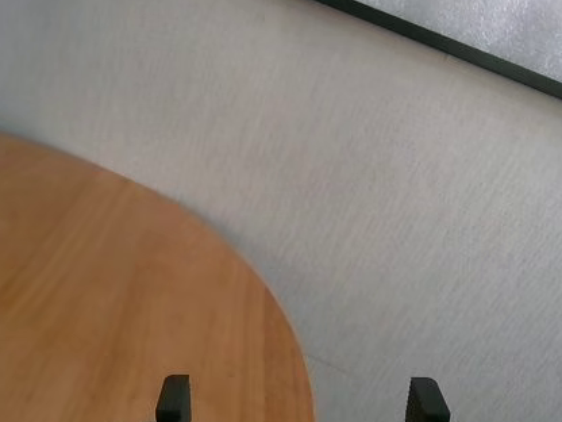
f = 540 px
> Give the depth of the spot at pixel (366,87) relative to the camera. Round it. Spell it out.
Twenty inches
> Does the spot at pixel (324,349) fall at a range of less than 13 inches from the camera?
Nope
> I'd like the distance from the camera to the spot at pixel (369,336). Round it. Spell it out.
Twenty-three inches
